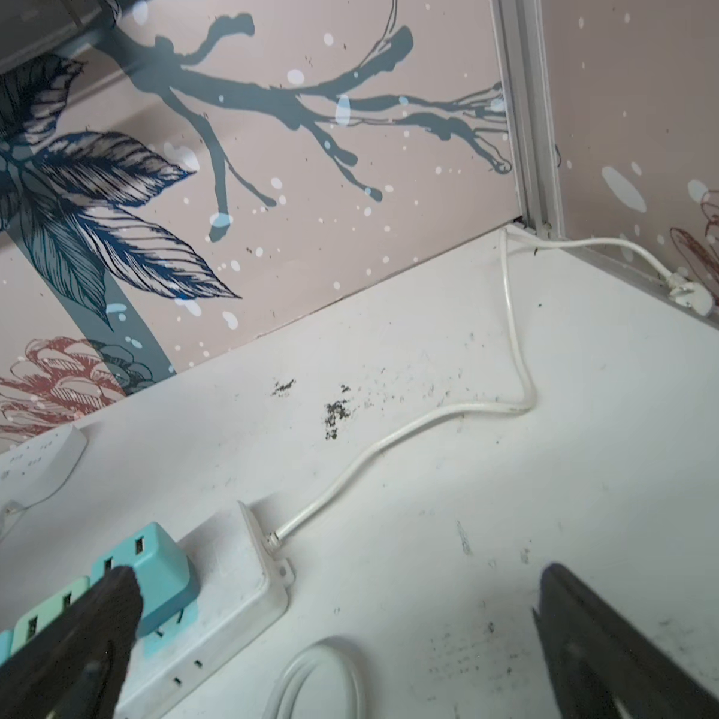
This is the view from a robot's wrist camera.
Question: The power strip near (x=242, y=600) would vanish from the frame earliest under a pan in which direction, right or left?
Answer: Right.

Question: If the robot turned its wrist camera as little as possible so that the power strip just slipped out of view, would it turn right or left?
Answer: Right.

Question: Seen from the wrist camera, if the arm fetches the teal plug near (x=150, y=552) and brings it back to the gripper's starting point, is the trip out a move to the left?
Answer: Yes.

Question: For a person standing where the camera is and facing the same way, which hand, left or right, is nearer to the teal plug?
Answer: Left.

